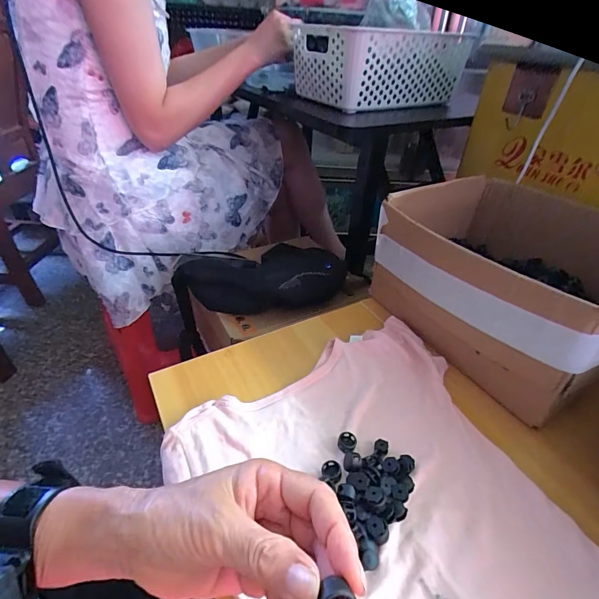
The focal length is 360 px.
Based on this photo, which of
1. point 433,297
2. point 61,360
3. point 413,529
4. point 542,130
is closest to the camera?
point 413,529

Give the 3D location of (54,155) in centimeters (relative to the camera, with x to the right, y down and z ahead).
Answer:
(-42.8, -25.1, 62.9)

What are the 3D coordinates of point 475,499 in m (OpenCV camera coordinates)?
(0.150, 0.170, 0.307)

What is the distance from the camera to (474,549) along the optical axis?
0.278 m

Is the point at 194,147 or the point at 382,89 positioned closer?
the point at 382,89

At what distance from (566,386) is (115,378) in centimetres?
106.3

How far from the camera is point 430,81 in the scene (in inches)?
25.64

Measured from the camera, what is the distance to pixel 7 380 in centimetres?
102.0

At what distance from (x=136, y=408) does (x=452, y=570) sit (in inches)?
34.77

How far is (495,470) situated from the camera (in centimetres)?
32.6

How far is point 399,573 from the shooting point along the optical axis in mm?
263

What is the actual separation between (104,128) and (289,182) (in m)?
0.506

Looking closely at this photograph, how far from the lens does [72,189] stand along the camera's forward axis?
651 millimetres

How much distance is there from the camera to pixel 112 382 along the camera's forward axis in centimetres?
103.3

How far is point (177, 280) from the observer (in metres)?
0.614

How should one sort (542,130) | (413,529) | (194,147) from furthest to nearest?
1. (194,147)
2. (542,130)
3. (413,529)

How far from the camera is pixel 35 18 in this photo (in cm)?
52.8

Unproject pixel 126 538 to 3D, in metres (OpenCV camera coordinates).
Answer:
(-0.093, 0.129, 0.195)

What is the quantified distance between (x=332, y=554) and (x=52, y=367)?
46.34 inches

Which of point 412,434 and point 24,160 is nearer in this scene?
point 412,434

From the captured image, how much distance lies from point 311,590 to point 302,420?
216 mm

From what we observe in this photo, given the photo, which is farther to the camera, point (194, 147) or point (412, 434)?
point (194, 147)

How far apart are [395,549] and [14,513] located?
26.2 cm
